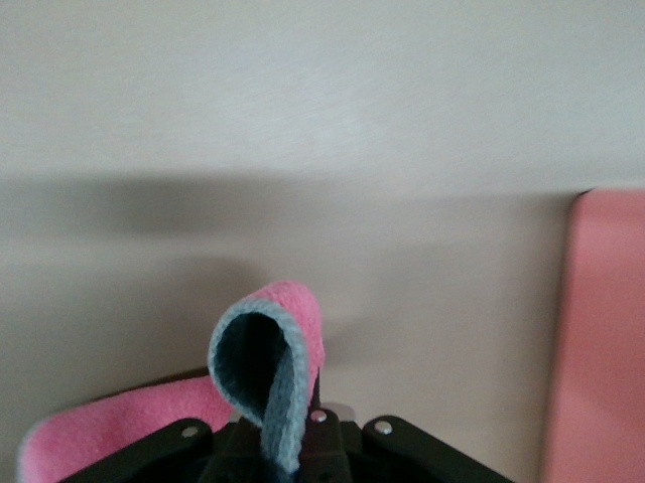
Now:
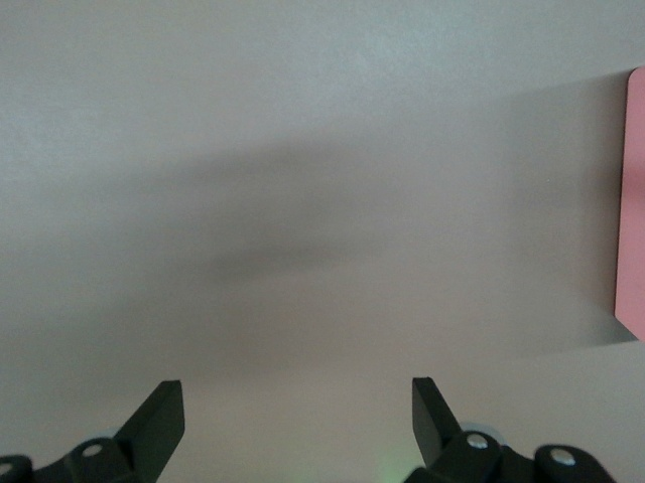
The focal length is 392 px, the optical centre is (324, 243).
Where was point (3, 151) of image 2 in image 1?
out of view
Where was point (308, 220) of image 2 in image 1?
out of view
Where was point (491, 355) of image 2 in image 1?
out of view
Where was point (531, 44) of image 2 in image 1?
[426, 118]
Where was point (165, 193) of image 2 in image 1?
out of view
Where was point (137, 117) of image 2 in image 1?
out of view
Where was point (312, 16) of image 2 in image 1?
out of view
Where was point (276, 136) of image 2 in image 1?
out of view
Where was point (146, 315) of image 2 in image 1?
out of view
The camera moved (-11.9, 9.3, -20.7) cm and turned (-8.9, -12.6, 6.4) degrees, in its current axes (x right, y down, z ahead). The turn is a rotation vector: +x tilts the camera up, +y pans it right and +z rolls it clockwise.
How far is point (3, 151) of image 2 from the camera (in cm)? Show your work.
Match in image 1: out of view, so can't triangulate
Depth by eye ~ 42.3 cm
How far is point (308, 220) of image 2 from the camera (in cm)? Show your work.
Match in image 1: out of view, so can't triangulate
Depth by eye ~ 45.0 cm
